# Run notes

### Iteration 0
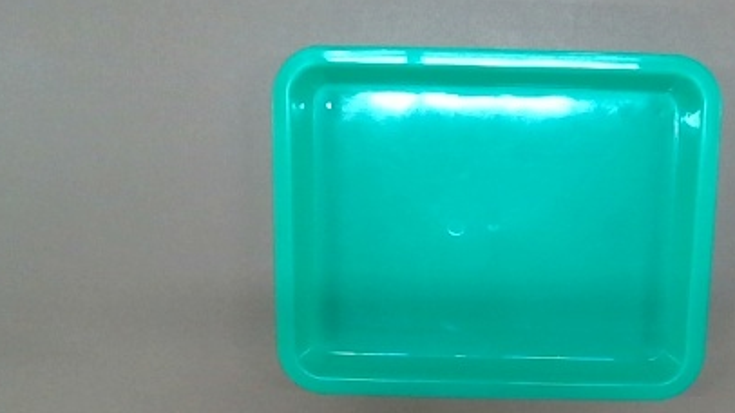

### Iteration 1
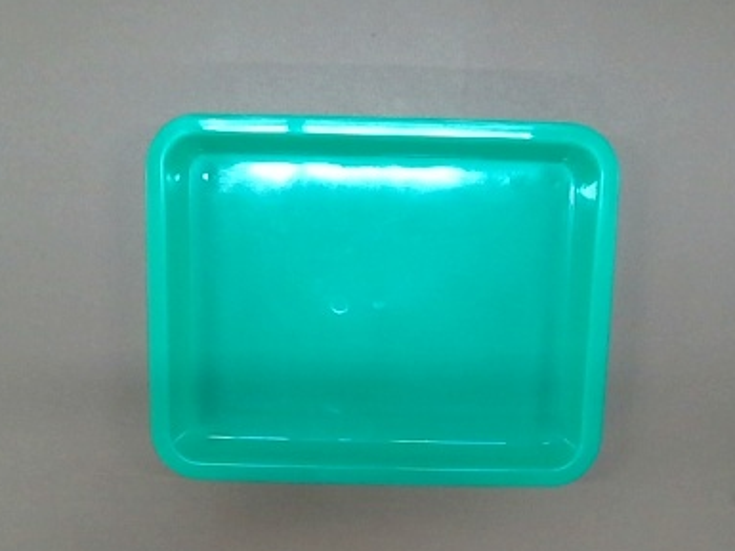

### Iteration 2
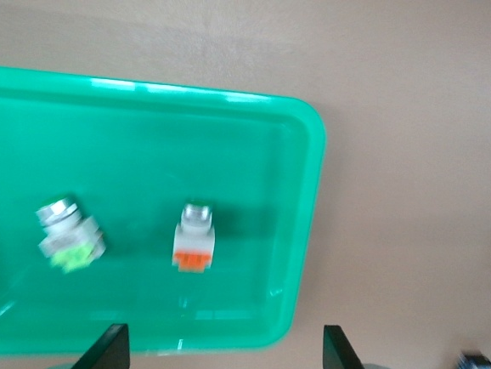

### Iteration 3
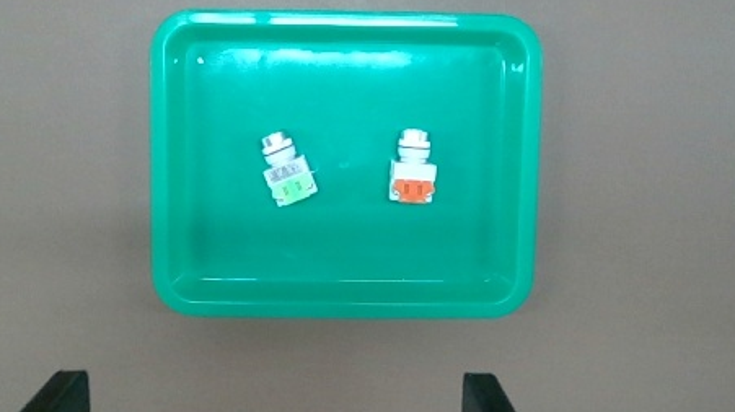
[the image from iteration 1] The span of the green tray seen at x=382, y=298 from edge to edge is 33.1 centimeters.
